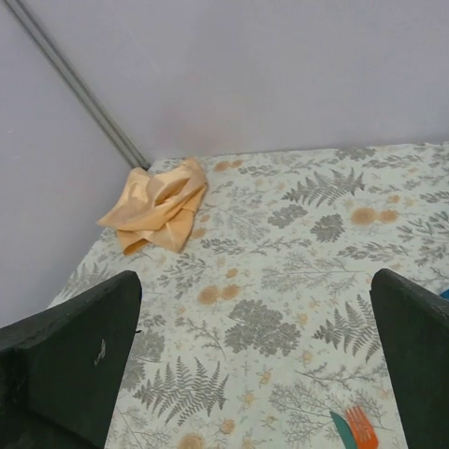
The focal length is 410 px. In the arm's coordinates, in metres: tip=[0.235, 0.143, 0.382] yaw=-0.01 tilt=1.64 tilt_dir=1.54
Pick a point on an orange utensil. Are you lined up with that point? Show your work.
Orange utensil: pixel (362, 429)
Where the gripper would land if it went straight down: below the image
Gap right in the image ~ -0.031 m
Gap up in the image ~ 0.063 m
Image right, in the arm's axes = (cos(yaw), sin(yaw)) = (cos(-0.01), sin(-0.01)) = (1.000, -0.010)
Image up, in the arm's axes = (-sin(yaw), cos(yaw)) = (0.010, 1.000)
Move = gap right * image right + gap up * image up = -0.031 * (1.000, -0.010) + 0.063 * (0.010, 1.000) = (-0.030, 0.063) m
New position = tip + move = (0.235, 0.143) + (-0.030, 0.063) = (0.205, 0.206) m
Length of the move = sqrt((-0.030)**2 + 0.063**2) = 0.070 m
Lined up (within 0.02 m)? 0.070 >= 0.02, so no
